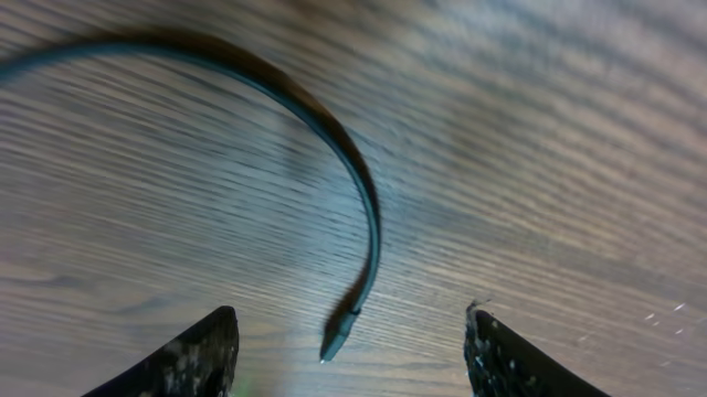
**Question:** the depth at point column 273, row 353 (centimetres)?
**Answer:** 18.3 cm

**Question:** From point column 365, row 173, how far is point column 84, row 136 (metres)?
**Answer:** 0.087 m

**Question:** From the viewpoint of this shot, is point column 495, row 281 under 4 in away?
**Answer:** nope

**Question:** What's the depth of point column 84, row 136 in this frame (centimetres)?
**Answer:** 10.9 cm

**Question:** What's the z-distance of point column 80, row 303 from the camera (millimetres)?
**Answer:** 165 mm

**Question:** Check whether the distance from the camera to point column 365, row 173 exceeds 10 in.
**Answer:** nope

